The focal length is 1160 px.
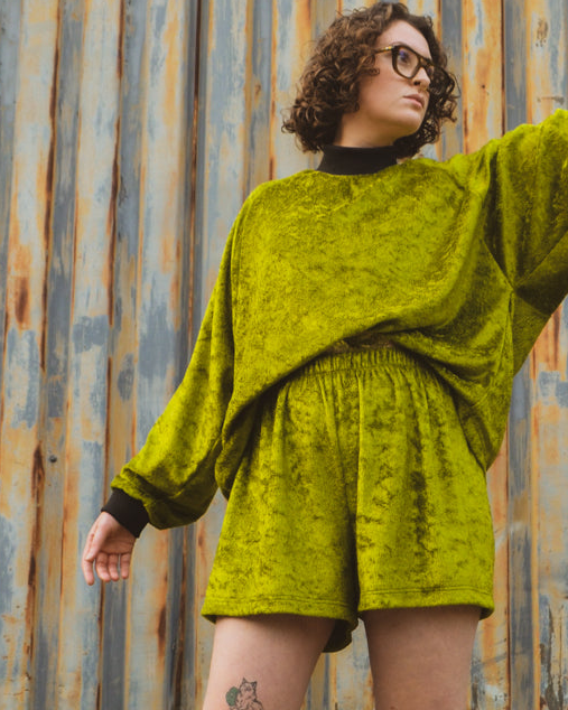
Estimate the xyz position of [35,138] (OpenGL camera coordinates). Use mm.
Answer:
(-711, 623, -3464)

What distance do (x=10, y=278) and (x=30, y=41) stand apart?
2.32ft

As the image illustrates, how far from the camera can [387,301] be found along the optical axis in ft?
6.82

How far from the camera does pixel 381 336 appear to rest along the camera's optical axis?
2089 mm

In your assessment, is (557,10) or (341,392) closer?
(341,392)

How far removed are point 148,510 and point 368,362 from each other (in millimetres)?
544

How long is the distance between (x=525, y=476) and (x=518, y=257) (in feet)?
3.54

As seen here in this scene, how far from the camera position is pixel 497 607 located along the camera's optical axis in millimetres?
3097

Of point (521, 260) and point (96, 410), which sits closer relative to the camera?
point (521, 260)

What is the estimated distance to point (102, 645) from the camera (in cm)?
318

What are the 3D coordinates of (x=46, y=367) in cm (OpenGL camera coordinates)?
(-66, -4, -334)

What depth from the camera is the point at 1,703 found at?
125 inches

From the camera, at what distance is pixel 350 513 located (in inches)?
81.0

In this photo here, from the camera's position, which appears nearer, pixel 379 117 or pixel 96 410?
pixel 379 117

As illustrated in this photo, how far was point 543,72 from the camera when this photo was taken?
3374mm

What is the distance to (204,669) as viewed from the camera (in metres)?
3.14

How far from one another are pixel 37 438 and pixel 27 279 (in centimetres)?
46

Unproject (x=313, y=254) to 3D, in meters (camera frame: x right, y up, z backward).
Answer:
(0.06, 0.18, -2.16)

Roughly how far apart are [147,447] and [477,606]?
0.71 metres

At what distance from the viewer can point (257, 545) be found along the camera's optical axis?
6.68 ft

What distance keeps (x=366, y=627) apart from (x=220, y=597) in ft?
0.87
